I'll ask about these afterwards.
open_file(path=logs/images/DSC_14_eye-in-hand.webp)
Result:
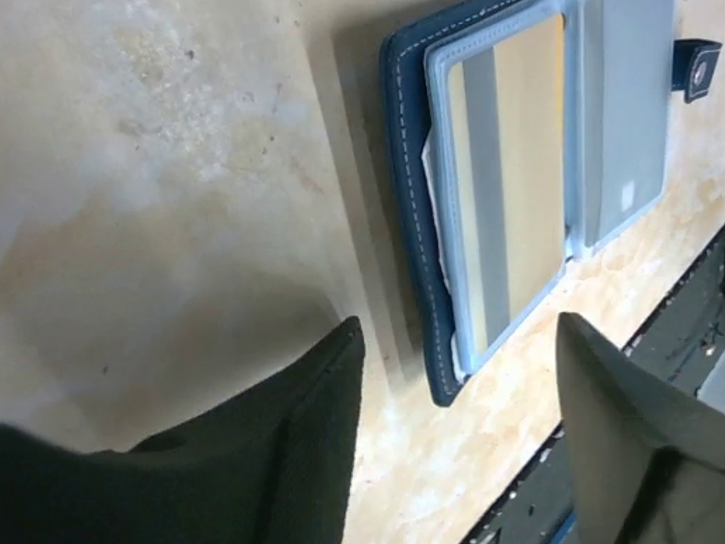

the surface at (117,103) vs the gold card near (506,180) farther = gold card near (506,180)
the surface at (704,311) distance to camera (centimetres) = 36.2
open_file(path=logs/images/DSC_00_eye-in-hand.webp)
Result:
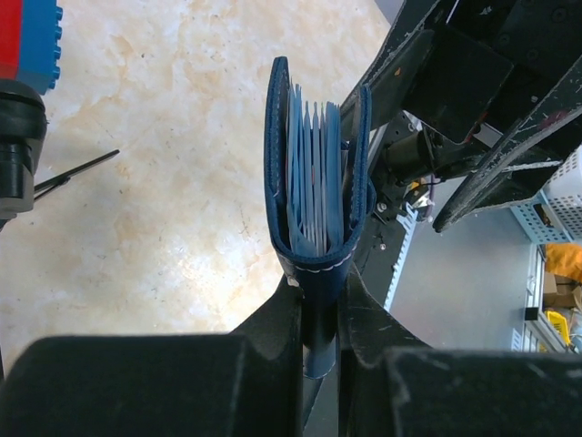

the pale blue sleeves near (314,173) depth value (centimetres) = 10.6
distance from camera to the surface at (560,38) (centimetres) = 16.2
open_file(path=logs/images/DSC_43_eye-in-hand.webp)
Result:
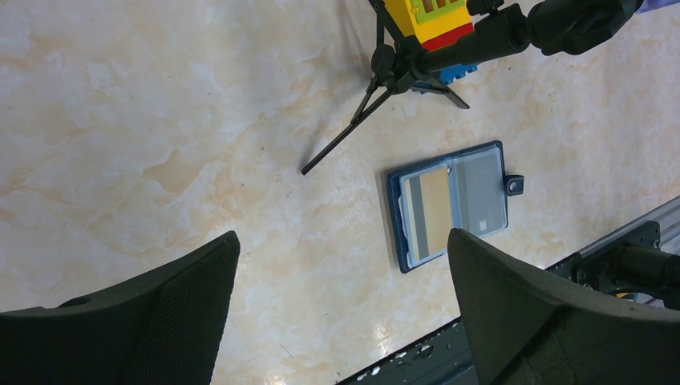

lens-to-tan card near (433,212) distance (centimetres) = 35.0
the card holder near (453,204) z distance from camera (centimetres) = 36.0
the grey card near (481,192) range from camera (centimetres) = 37.5
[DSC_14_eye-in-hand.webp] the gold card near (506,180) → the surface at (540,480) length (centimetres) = 16.5
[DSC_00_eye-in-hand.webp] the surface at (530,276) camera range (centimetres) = 82.8
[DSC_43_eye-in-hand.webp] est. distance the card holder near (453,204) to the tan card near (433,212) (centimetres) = 2.7
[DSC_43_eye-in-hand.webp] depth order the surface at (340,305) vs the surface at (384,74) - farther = surface at (340,305)
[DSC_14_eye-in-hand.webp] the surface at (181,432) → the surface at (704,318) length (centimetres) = 37.0
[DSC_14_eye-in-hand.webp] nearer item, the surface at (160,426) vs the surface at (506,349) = surface at (160,426)
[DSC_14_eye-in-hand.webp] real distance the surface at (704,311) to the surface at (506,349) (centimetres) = 22.2
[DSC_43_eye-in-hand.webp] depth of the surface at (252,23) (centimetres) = 27.0
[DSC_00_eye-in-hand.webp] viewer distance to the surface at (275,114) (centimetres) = 11.4
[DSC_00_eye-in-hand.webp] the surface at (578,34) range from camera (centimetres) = 15.8
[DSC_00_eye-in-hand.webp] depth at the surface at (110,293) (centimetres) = 30.7
